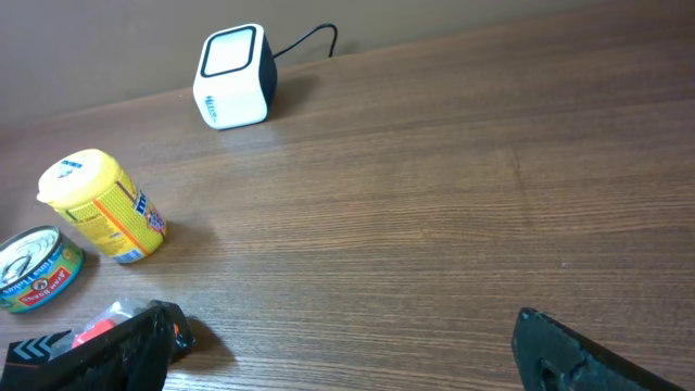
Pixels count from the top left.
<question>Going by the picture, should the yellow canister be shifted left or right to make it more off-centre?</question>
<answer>left</answer>
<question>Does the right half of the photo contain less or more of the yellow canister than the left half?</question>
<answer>less</answer>
